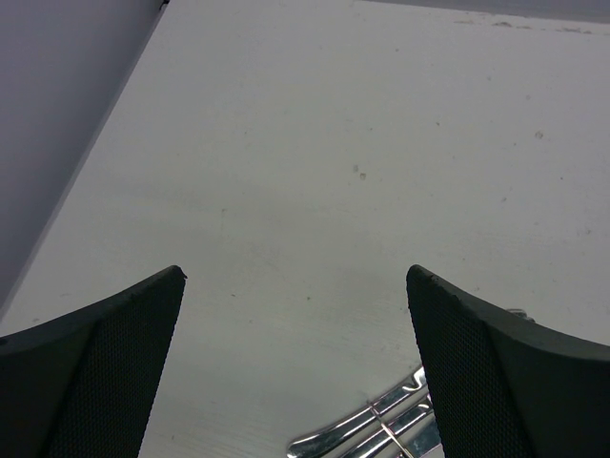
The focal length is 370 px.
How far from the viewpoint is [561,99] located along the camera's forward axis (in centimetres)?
37.9

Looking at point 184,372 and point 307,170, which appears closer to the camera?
point 184,372

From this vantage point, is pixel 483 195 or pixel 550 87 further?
pixel 550 87

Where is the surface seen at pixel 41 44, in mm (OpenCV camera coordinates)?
(-280, -195, 382)

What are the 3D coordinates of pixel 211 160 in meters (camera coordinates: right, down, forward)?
(-0.107, -0.076, 0.397)

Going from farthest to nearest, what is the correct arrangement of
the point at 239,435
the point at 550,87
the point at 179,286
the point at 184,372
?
the point at 550,87 > the point at 184,372 > the point at 239,435 > the point at 179,286

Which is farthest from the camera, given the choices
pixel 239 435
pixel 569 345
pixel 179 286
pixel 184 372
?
pixel 184 372

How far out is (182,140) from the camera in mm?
410

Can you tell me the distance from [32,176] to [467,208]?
45.5cm

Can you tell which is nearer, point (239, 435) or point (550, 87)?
point (239, 435)

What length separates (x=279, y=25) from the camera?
1.505 feet

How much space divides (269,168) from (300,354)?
0.613 ft

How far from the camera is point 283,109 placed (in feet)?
1.349

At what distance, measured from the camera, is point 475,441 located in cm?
9.2

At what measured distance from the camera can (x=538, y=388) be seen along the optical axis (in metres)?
0.069

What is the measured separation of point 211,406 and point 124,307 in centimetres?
24.4

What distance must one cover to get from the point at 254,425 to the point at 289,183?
221mm

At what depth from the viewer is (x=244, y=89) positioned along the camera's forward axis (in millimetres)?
427

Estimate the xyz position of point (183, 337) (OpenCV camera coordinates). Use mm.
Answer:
(-115, 95, 332)

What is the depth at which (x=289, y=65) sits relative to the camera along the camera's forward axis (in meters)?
0.433

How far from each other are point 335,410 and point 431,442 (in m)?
0.077

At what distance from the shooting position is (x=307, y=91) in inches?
16.41

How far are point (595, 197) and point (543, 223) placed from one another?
56mm
